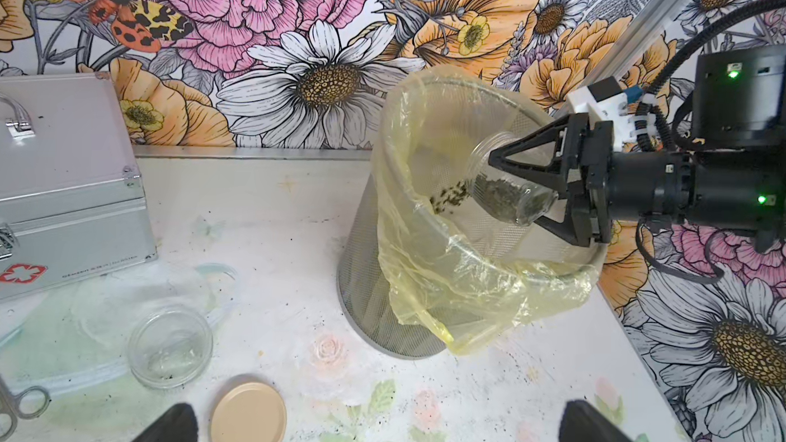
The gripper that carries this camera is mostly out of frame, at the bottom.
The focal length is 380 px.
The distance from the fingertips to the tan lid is 39.3 centimeters.
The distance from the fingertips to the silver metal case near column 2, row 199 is 40.7 centimeters.
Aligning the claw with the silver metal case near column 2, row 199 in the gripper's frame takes 33.0 centimeters left and 4.9 centimeters down.
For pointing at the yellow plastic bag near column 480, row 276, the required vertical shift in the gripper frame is down.
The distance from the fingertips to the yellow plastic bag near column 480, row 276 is 23.1 centimeters.
